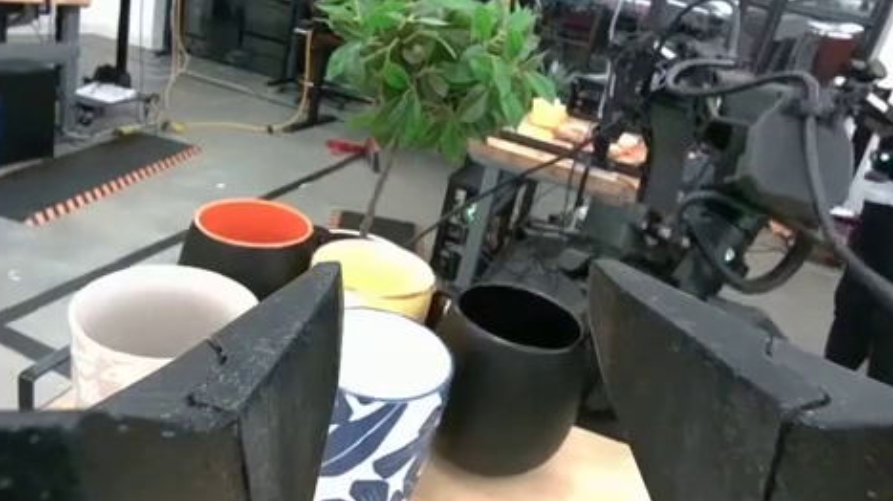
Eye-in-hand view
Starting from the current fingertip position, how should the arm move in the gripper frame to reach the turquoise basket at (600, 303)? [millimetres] I can't answer that: there isn't a turquoise basket in the photo.
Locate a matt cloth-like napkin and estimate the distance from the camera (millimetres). I can't find the matt cloth-like napkin in this picture.
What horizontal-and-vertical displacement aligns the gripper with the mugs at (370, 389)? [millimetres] 31 millimetres left; 143 millimetres down
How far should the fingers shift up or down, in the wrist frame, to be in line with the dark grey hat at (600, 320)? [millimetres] I don't see any dark grey hat in this image.
